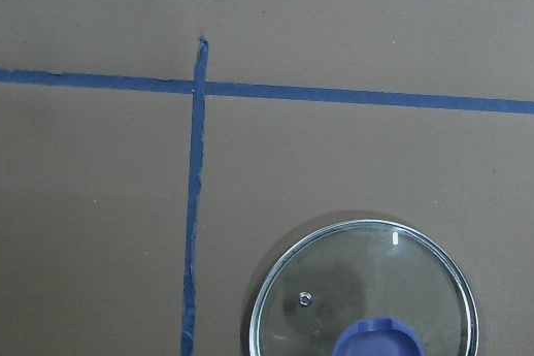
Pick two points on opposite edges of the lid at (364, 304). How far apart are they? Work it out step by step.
Real span ~ 16.9 cm
Edge pixels: (255, 304), (473, 304)
Apparent span = 473 - 255 = 218 px
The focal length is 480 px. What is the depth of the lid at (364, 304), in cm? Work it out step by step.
Distance from the camera = focal length * real span / apparent span = 480 * 16.9 / 218 = 37.2 cm
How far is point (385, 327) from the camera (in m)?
0.316
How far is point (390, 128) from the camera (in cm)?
36.9
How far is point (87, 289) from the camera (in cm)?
35.0
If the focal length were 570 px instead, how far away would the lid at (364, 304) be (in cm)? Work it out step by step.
Distance from the camera = focal length * real span / apparent span = 570 * 16.9 / 218 = 44.2 cm
